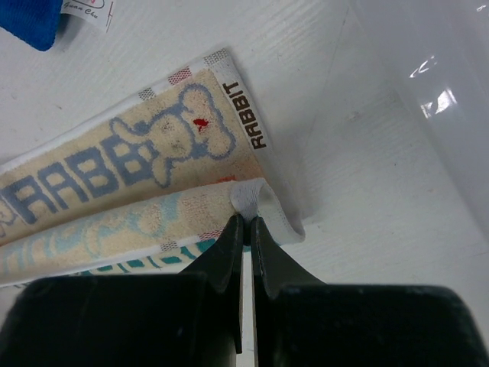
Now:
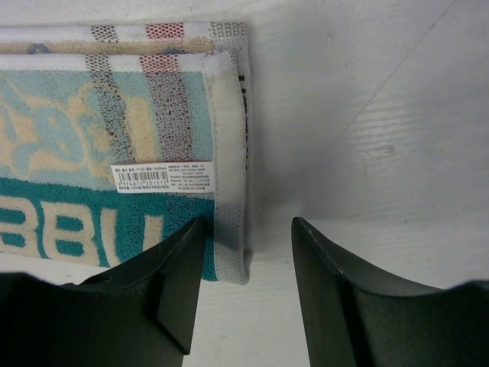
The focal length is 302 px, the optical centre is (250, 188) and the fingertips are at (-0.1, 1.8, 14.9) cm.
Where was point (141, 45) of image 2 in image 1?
[169, 91]
